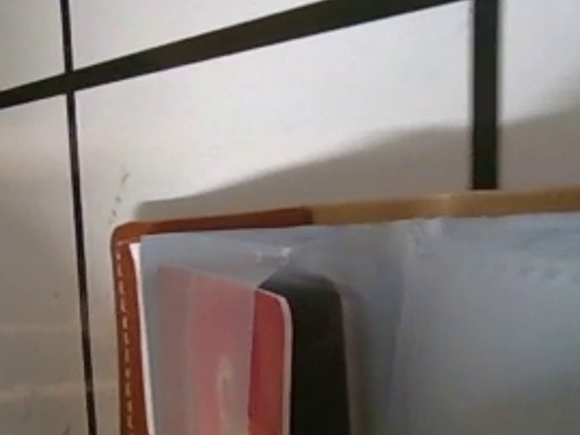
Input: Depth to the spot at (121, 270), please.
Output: Approx. 0.153 m.
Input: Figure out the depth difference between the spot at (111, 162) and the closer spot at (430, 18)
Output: Approx. 0.059 m.
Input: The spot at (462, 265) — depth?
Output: Approx. 0.082 m.
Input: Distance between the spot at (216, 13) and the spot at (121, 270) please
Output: Approx. 0.049 m.
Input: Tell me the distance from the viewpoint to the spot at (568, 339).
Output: Approx. 0.071 m.
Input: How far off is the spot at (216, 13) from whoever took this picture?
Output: Approx. 0.130 m.
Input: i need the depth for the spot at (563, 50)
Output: Approx. 0.086 m.
